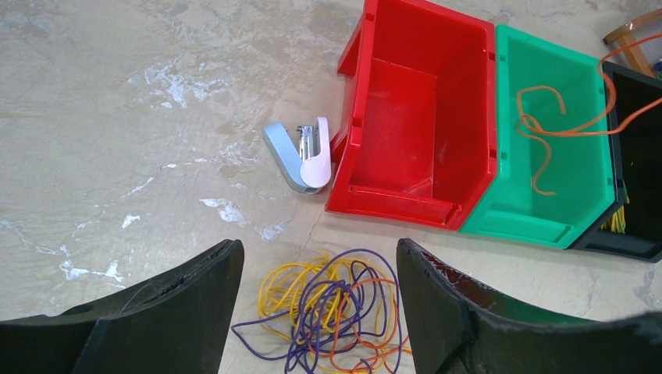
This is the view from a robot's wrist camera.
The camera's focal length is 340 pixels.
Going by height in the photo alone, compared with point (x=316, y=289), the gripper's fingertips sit higher.
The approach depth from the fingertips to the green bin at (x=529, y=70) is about 22.9 cm.
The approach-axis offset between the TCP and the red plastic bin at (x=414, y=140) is 18.0 cm.
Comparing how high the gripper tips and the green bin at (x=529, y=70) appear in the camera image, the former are lower.
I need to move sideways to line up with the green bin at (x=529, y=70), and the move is 20.1 cm right.
